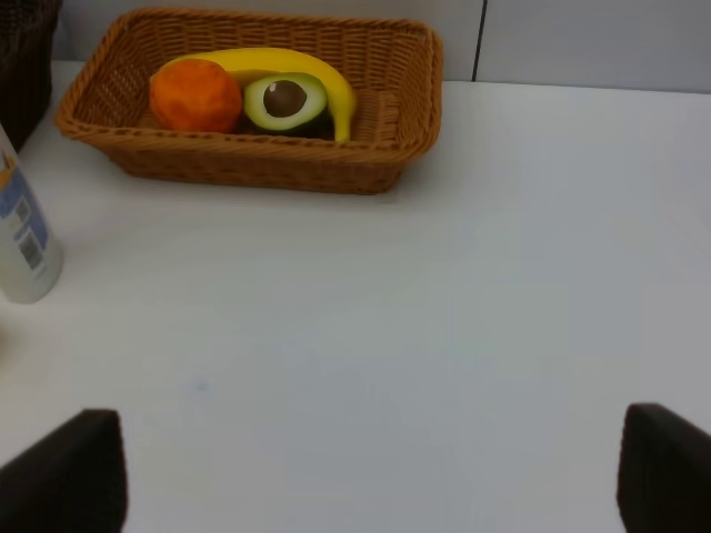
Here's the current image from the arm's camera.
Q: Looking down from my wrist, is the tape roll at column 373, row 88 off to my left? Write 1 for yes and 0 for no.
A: tape roll not found
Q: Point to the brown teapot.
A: not found
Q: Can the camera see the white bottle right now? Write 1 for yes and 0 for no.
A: 1
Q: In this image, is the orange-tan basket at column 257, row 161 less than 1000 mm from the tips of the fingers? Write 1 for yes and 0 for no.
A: 1
